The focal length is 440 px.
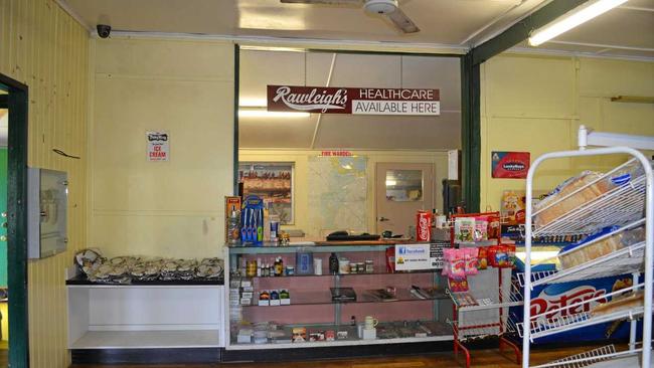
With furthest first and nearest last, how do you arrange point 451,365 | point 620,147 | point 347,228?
1. point 347,228
2. point 451,365
3. point 620,147

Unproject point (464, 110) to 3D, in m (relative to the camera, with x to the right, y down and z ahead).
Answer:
(1.57, -0.84, 4.99)

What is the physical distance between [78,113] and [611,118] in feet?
19.5

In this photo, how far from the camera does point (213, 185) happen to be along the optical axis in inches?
181

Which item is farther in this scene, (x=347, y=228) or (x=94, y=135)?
(x=347, y=228)

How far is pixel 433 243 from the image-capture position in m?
4.30

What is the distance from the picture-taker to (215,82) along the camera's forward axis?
462cm

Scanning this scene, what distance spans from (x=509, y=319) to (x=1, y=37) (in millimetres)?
5005

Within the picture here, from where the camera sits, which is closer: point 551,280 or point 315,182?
point 551,280

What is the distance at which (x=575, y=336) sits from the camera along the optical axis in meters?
4.54

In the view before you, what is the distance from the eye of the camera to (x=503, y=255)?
163 inches

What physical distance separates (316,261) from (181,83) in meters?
2.33

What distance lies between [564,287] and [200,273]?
3.63 meters

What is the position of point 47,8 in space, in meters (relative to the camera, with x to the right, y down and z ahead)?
(-2.32, -1.46, 3.64)

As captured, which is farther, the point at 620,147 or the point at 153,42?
the point at 153,42

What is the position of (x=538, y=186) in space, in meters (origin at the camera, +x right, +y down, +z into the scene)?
(2.49, 0.03, 5.14)

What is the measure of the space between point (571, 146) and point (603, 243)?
4176 millimetres

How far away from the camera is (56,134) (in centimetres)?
381

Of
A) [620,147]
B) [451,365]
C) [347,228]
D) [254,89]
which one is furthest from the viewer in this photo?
[347,228]

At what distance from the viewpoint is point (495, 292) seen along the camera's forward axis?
437 centimetres

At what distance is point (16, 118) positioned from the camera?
10.8 ft

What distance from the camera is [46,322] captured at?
362cm

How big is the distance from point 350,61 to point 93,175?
321cm
